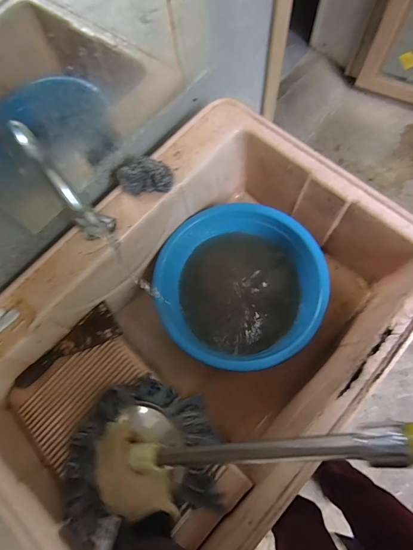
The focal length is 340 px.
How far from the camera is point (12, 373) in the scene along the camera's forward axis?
2.103 feet

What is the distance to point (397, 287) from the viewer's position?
0.655 m

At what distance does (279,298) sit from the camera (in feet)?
2.418

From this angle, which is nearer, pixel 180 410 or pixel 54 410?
pixel 180 410

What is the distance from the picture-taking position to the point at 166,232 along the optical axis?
72.3cm

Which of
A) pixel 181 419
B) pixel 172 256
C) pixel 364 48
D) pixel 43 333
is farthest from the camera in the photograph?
pixel 364 48

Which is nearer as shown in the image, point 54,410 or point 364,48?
point 54,410

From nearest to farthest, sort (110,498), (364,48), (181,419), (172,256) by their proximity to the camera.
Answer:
(110,498) < (181,419) < (172,256) < (364,48)

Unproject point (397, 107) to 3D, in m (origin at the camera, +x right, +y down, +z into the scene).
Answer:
(0.896, -0.790, 1.591)

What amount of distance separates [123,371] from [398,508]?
668 mm

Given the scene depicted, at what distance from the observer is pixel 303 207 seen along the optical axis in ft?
2.403

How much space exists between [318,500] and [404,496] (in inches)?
12.48

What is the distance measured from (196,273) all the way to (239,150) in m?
0.281

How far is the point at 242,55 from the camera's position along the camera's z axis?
771mm

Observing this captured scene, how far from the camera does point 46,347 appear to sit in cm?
64.4

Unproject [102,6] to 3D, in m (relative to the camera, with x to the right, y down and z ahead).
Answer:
(-0.567, -1.471, 1.851)

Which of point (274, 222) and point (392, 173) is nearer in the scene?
point (274, 222)

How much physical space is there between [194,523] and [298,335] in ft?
1.172

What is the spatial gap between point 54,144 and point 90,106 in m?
0.096

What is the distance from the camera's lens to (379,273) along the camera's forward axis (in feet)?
2.345

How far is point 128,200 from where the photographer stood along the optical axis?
2.075 ft

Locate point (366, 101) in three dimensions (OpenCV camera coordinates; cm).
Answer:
(76.3, -82.8, 161.1)

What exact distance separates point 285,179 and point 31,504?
0.709 metres
